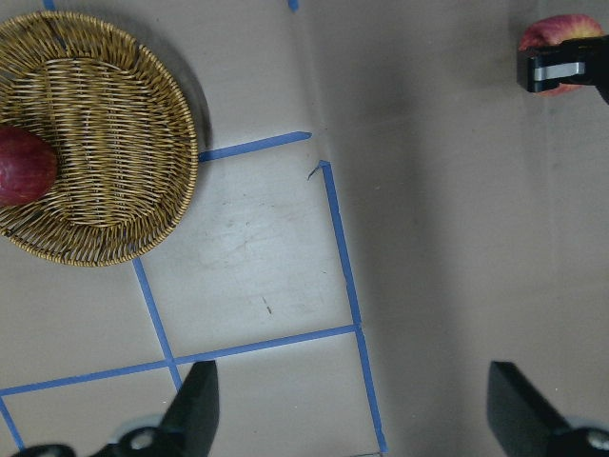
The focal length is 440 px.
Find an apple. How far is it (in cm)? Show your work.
Pixel: (29, 159)
Endpoints: (28, 131), (28, 202)
Apparent span = 202 - 131 = 71 px
Real span ≈ 7.0 cm
Distance from the camera = focal length * real span / apparent span = 440 * 7.0 / 71 = 43.4 cm
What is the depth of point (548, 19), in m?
0.397
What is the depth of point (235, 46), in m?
0.445
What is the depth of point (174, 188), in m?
0.470
